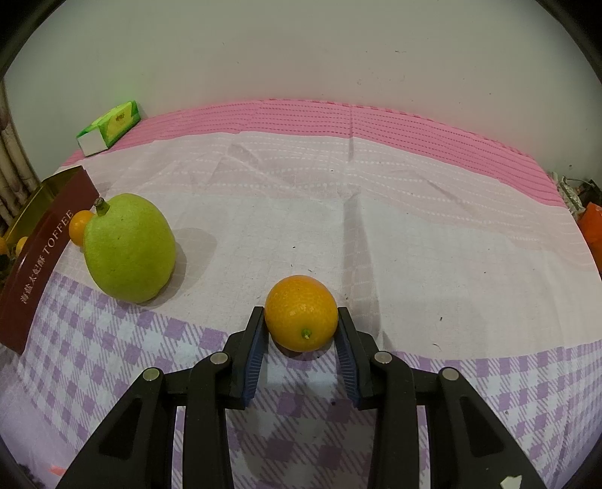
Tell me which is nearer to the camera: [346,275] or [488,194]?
[346,275]

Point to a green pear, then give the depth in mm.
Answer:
(130, 248), 98 mm

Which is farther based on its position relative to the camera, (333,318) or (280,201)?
(280,201)

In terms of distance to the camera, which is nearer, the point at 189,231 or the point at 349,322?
the point at 349,322

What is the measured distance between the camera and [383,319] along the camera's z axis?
4.68 inches

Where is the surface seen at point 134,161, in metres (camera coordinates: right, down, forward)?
(-0.230, -0.131, 0.245)

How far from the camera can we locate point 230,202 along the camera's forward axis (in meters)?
0.180

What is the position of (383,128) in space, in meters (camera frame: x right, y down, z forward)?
(0.118, -0.179, 0.275)

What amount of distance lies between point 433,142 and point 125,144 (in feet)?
1.690

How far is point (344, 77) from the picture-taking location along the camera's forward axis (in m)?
0.294

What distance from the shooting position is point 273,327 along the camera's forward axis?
0.101 m

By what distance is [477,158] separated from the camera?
254 millimetres

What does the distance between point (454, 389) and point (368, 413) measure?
54 millimetres

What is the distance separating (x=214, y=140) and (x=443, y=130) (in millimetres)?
356

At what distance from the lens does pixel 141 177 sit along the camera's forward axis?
0.707ft

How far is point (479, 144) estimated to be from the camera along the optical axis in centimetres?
27.9

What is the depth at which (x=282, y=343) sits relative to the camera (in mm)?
100

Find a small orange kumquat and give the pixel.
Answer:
(301, 313)

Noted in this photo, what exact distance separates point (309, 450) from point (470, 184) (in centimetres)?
29.4
